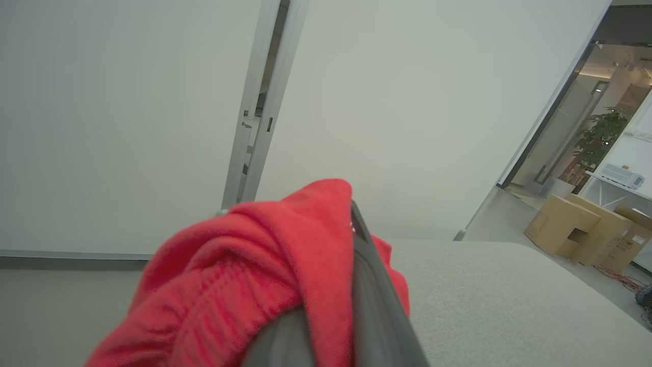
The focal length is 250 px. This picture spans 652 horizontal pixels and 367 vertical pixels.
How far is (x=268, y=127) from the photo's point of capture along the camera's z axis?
2.006 ft

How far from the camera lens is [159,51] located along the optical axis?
1.513ft

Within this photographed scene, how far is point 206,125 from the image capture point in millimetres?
553

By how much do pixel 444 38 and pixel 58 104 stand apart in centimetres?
87.9

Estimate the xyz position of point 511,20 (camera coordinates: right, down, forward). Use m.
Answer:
(0.548, -0.477, 0.706)

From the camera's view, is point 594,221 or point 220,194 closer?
point 220,194

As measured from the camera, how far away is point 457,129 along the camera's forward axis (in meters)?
0.834

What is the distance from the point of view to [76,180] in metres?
0.507

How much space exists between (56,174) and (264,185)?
434 mm

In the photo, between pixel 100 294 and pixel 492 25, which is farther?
pixel 492 25

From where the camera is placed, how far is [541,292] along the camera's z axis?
54.8cm

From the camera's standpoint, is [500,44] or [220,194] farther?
[500,44]

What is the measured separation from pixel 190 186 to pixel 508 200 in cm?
364.5

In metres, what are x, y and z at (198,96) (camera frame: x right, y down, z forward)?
(-0.267, -0.181, 0.521)

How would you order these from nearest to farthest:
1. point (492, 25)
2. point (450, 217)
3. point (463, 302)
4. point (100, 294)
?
point (463, 302)
point (100, 294)
point (492, 25)
point (450, 217)

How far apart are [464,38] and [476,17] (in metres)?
0.059

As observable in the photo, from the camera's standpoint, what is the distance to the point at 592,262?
1.826 m

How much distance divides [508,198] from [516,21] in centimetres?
319.6

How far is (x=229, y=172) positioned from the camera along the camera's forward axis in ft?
2.048

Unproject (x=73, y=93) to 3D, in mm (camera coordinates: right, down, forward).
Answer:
(-468, -166, 440)

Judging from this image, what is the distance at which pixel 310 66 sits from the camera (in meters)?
0.576

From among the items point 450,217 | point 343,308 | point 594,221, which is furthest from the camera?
point 594,221

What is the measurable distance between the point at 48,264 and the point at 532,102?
61.52 inches
